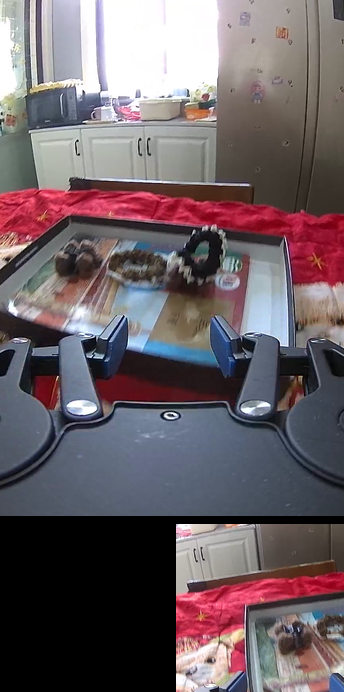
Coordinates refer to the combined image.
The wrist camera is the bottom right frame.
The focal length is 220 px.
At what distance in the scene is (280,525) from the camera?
1.259 meters

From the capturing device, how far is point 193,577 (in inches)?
68.04

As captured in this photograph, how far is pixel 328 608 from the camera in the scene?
0.395 m

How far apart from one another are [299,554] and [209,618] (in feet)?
3.435

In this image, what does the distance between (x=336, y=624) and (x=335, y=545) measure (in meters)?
1.155

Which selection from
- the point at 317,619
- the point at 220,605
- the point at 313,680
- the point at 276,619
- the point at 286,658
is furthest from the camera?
the point at 220,605

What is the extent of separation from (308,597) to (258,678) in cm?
18.6

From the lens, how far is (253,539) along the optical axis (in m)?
1.631

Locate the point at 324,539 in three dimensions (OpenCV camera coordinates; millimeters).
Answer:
(406, -448, 1314)

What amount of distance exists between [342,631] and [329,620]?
0.035 m

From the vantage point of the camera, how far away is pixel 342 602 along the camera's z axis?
0.394 m

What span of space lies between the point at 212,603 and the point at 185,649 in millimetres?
156

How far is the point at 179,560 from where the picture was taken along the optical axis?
1654 mm

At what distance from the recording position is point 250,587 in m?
0.536

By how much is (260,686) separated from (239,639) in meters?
0.118

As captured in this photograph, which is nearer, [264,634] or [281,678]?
[281,678]

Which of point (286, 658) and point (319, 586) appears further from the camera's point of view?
point (319, 586)

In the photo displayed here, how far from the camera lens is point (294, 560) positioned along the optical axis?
136.8 cm

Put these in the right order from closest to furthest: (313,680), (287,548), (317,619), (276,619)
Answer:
(313,680) → (317,619) → (276,619) → (287,548)

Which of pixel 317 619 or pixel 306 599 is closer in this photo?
pixel 317 619

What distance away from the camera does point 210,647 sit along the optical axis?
35.2 cm

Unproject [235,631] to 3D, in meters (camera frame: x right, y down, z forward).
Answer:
(-0.045, 0.042, 0.386)

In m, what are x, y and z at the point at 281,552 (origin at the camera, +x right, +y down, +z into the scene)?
(0.133, -0.349, 1.345)
